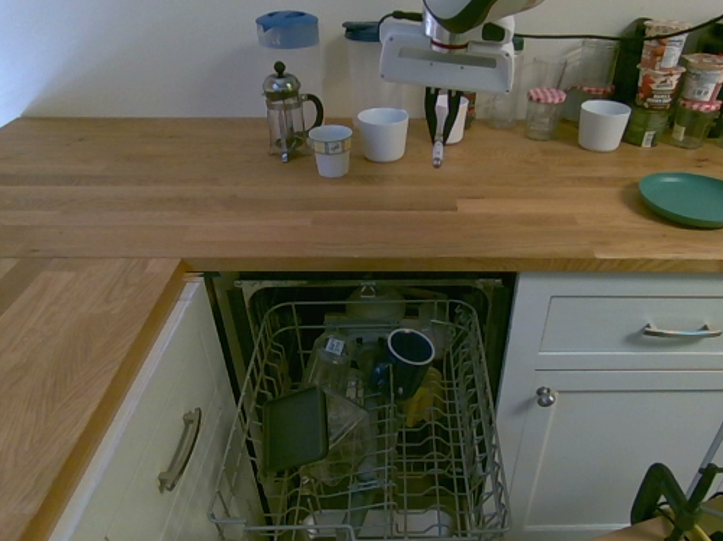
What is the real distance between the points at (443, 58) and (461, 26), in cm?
17.8
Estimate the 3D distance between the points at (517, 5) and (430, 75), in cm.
19.3
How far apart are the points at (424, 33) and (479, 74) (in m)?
0.098
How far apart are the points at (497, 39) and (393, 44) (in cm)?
14.8
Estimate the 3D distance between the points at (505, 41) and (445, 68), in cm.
9.6
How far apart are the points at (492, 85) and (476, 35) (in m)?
0.083
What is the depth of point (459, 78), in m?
0.840
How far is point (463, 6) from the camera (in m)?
0.629
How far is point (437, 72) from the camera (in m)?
0.839
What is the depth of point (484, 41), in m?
0.782
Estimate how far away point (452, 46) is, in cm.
79.7
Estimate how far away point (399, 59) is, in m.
0.836
